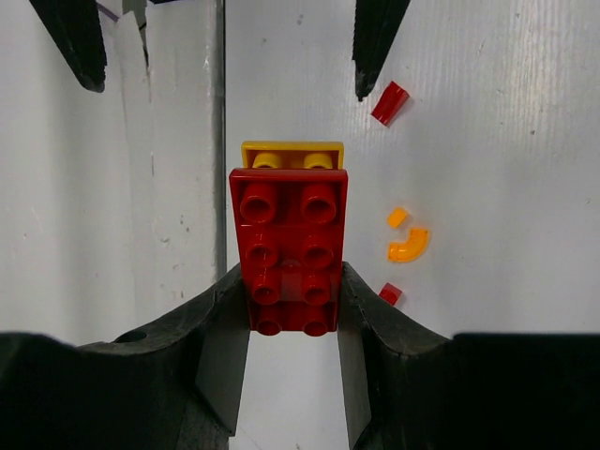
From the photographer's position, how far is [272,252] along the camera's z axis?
109 millimetres

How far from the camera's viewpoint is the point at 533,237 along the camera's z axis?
0.29 meters

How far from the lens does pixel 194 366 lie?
0.07m

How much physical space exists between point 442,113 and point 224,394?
11.04 inches

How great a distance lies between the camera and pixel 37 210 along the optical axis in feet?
1.78

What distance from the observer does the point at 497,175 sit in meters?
0.29

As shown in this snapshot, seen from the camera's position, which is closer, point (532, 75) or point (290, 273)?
point (290, 273)

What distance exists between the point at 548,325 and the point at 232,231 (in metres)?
0.30

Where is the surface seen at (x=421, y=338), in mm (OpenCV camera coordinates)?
(23, 23, 73)

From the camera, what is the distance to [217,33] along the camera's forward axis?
37.6 cm

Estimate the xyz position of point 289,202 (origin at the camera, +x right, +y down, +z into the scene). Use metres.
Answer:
(-0.005, -0.006, 0.103)

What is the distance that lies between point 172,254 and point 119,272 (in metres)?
0.12

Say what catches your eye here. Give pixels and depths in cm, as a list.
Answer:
- red eight-stud brick (291, 234): 10.9 cm
- yellow brick (292, 153): 11.3 cm

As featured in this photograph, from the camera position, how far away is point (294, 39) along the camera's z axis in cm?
34.6

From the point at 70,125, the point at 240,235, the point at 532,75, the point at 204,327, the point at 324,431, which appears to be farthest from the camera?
the point at 70,125

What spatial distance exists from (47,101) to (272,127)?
36.2cm

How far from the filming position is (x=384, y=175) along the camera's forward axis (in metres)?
0.33

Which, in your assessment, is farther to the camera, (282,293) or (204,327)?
(282,293)
